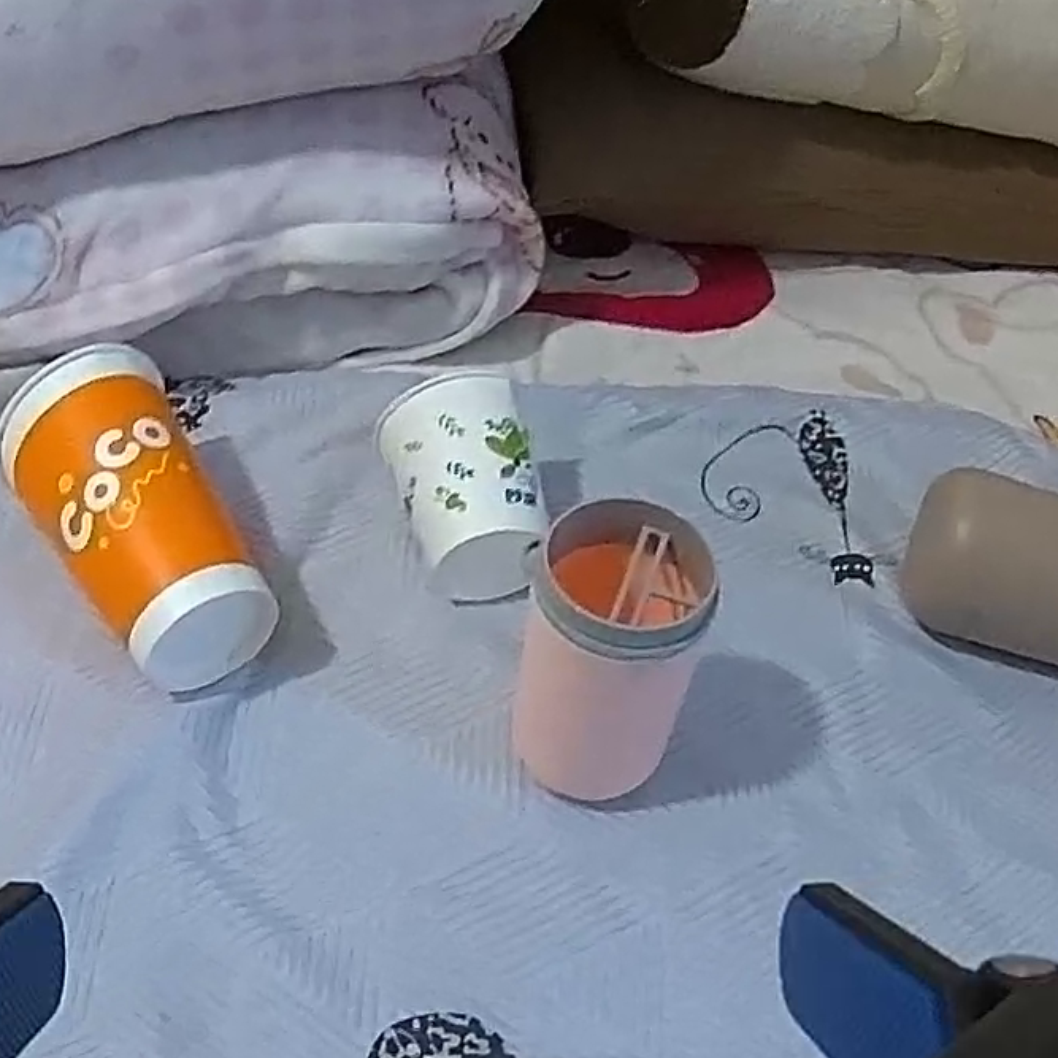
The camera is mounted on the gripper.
Question: The pale blue cloth at pixel (x=238, y=881) is the destination. Which way should the tan cup at pixel (x=1027, y=576) be pushed: left or right?
Answer: left

Question: Which direction, right or left, gets the pink cup at pixel (x=606, y=671) over to the tan cup at pixel (x=1027, y=576)?
Answer: right

Question: Taking the tan cup at pixel (x=1027, y=576) as the reference point, is the small white cup at pixel (x=463, y=489) to the right or to the left in the picture?
Answer: left

